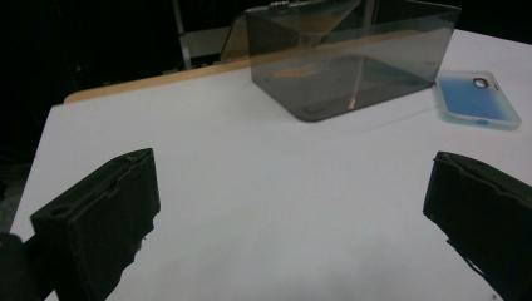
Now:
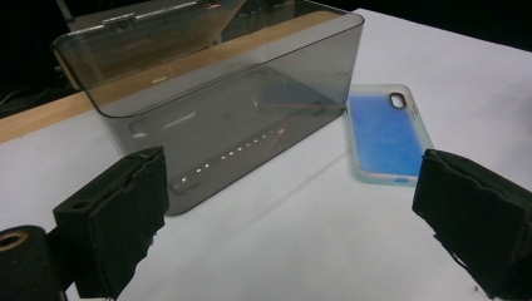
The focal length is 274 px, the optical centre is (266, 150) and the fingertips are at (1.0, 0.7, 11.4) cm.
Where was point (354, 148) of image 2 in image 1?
[442, 104]
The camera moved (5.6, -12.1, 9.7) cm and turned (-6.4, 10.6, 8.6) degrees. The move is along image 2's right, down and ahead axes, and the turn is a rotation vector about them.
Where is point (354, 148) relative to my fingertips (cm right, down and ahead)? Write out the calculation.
Match in image 1: (442, 104)
Lens distortion: small
Without the rotation = (442, 104) rotated by (6.4, -10.6, -8.6) degrees = (371, 57)
Shift in y = 57 - 148 = -91 px
Pixels from centre = 57 - 150 = -93 px
Depth = (focal length × move down - pixels from centre × move ahead) / shift = (274 × (-12.1) - (-93) × 9.7) / (-91) = (-3315.4 - (-902.1)) / (-91) = -2413.3 / (-91) = 26.5 cm
Right of the camera = (x - centre x) × depth / focal length = (354 - 266) × 26.5 / 274 = 8.5 cm
Down from the camera = (y - centre y) × depth / focal length = (148 - 150) × 26.5 / 274 = -0.2 cm
Offset = (right, down, depth) - fingertips = (8.5, -0.2, 26.5) - (1.0, 0.7, 11.4) = (7.5, -0.9, 15.1) cm
Between the fingers? no
